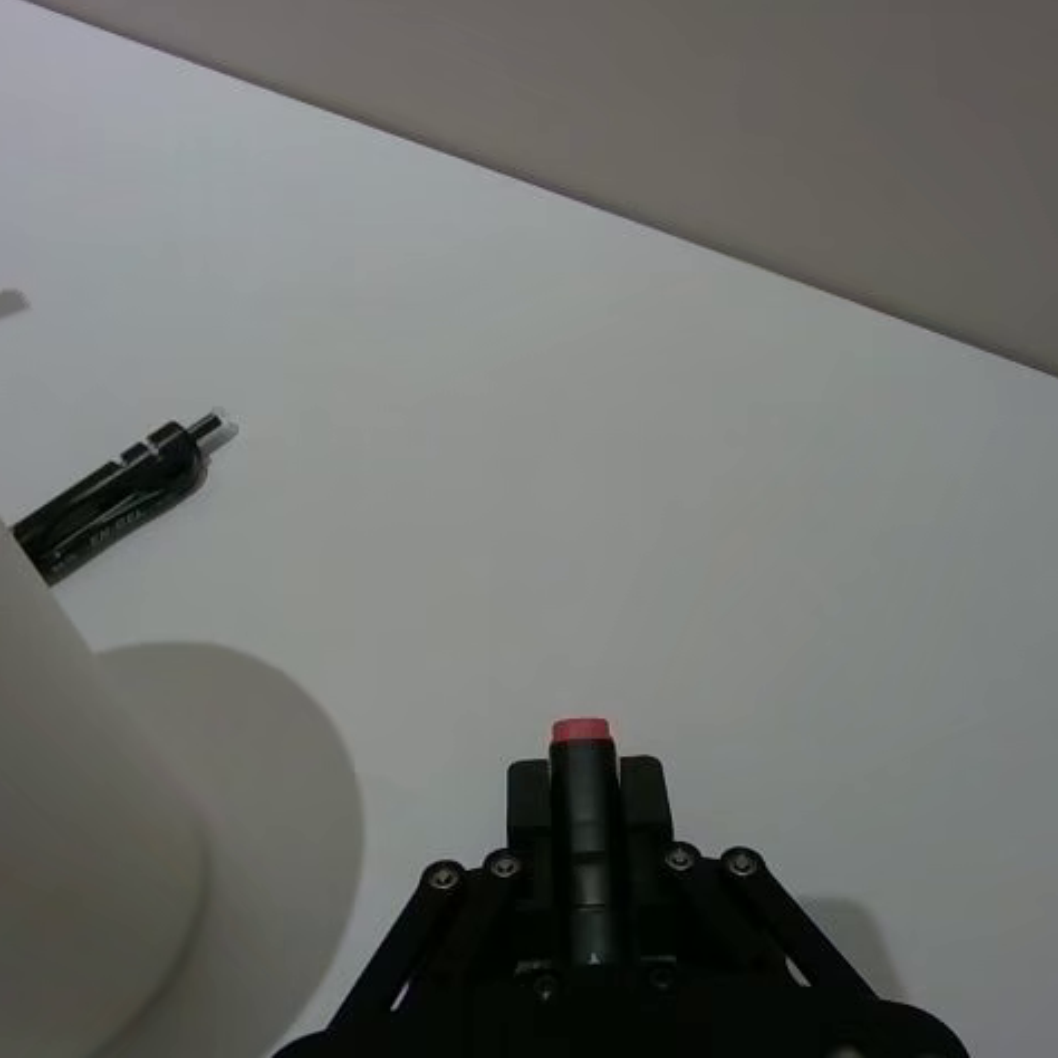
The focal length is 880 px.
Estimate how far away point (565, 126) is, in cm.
27.3
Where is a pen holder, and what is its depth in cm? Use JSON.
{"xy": [30, 847], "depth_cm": 9.8}
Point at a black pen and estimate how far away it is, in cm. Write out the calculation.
Pixel: (159, 472)
Edges: (112, 462), (150, 519)
Size in pixels = sqrt((150 - 112)^2 + (519 - 462)^2) = 69 px
Actual size ≈ 1.7 cm
Distance = focal length * actual size / size in pixels = 880 * 1.7 / 69 = 21.7 cm
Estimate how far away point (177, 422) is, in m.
0.225
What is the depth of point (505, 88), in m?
0.273
